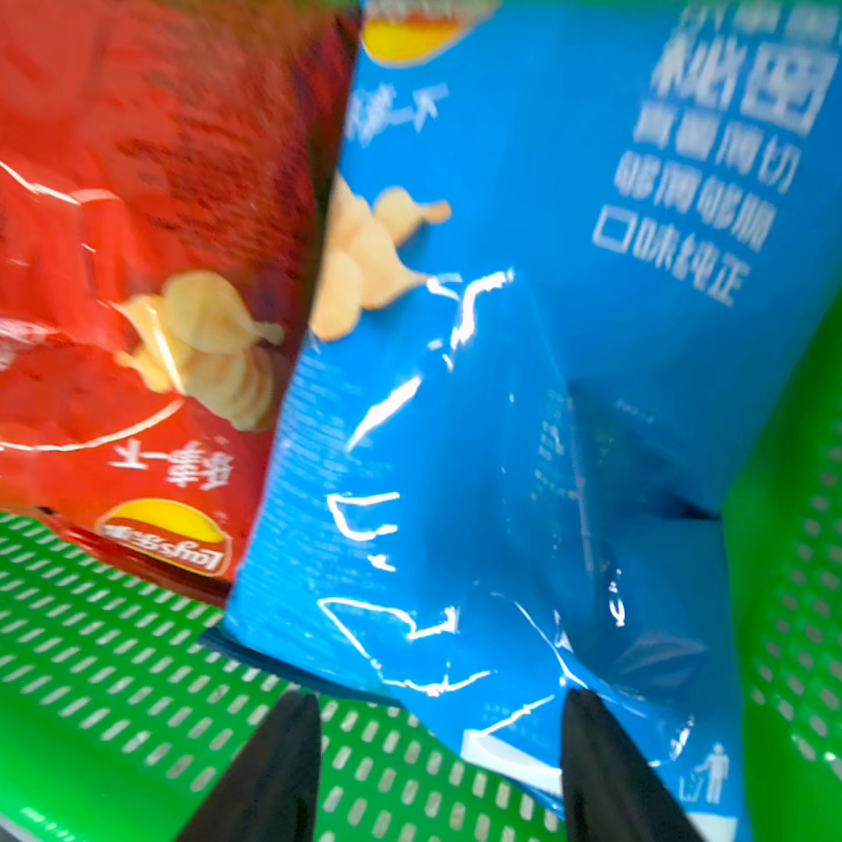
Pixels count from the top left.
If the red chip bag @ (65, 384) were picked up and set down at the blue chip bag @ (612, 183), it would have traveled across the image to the right.
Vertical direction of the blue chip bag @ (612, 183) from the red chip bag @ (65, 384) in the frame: up
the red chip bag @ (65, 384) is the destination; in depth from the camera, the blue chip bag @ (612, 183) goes farther
